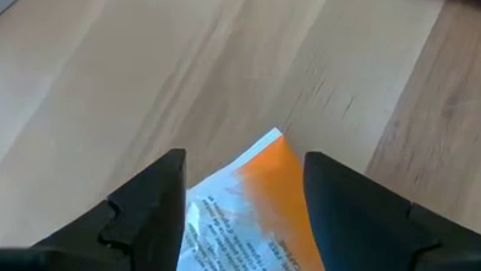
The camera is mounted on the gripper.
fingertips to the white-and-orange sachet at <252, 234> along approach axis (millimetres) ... 23
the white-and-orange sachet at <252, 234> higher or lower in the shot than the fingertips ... lower
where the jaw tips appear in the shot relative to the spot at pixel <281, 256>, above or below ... above
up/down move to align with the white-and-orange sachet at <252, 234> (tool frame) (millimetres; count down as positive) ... 39
